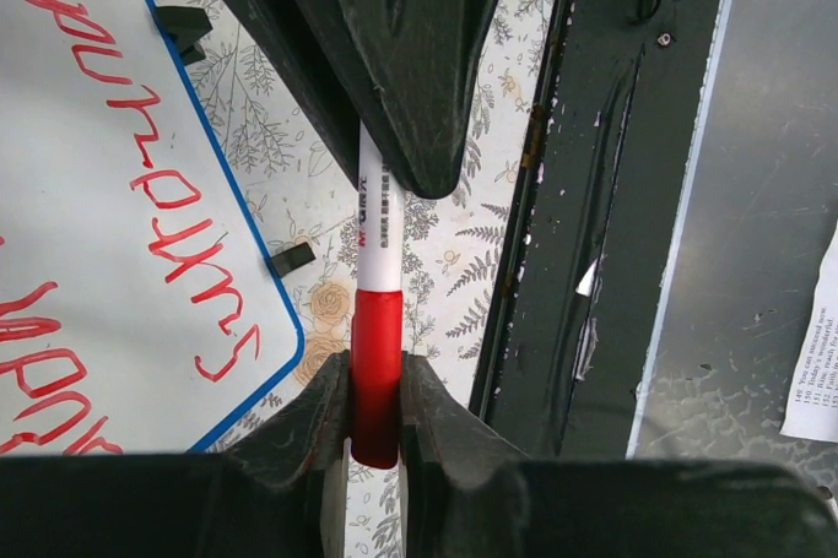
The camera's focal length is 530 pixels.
The straight-line distance between the whiteboard located at (85,324) and the marker located at (380,195) is 16.8 cm.
Taking its longest dimension, the marker located at (380,195) measures about 6.9 cm.
A gripper closing on the marker located at (380,195) needs an opening of about 1.0 cm.
From where the picture was taken, the whiteboard is about 21.9 cm away.
